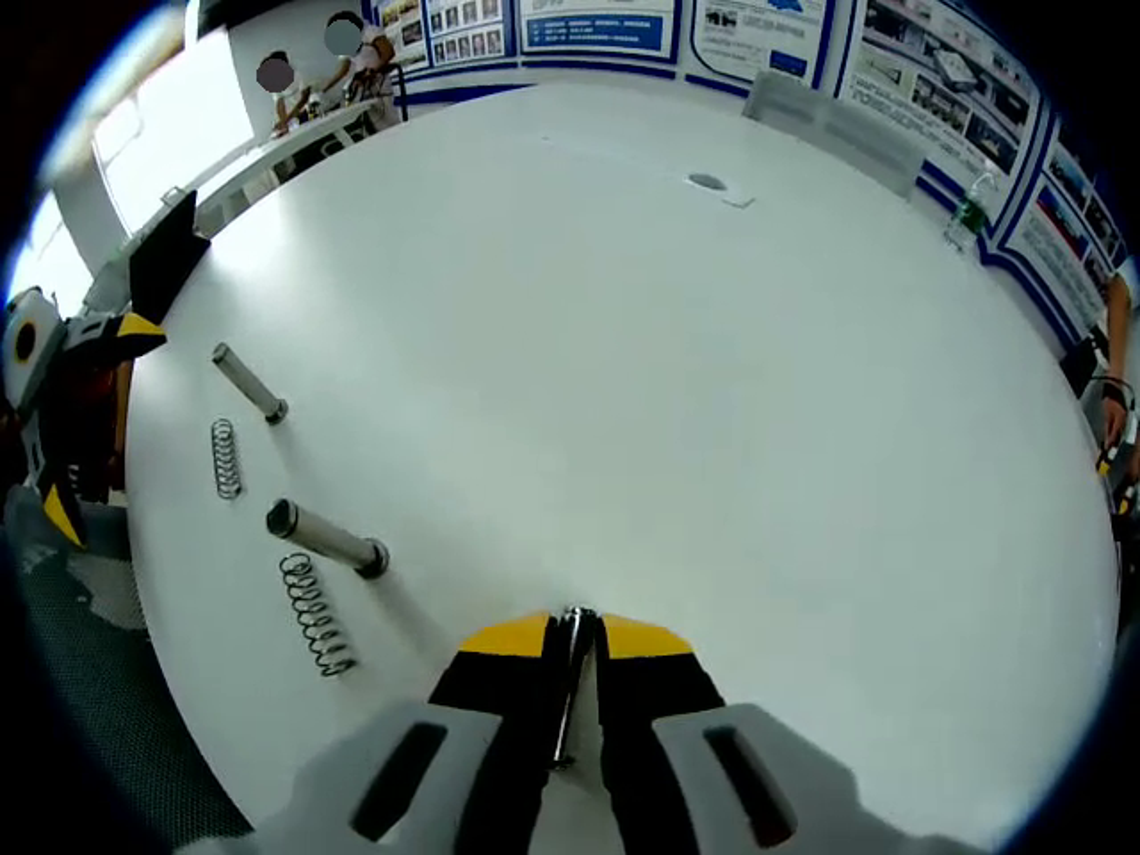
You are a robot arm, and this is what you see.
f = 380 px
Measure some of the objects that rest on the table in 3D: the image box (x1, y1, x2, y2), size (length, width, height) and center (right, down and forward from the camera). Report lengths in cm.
1. metal cylindrical rod: [265, 499, 388, 579]; [1.3, 1.2, 5.8]; [-7.8, 3.9, 10.4] cm

